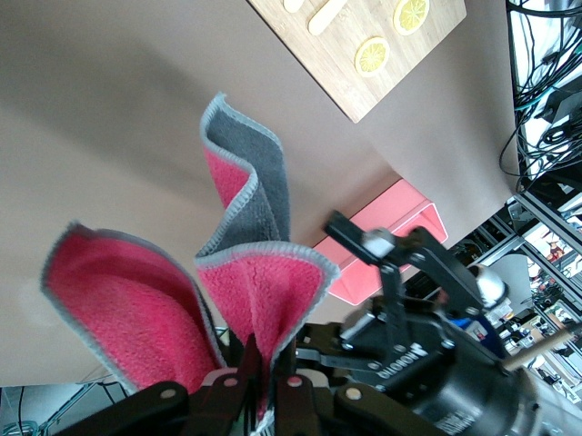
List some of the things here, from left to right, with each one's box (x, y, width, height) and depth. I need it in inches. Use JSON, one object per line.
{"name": "wooden cutting board", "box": [248, 0, 218, 123], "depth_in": 19.9}
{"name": "pink plastic bin", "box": [315, 180, 132, 125], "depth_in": 32.1}
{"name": "lemon slice", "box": [355, 37, 34, 40], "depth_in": 21.0}

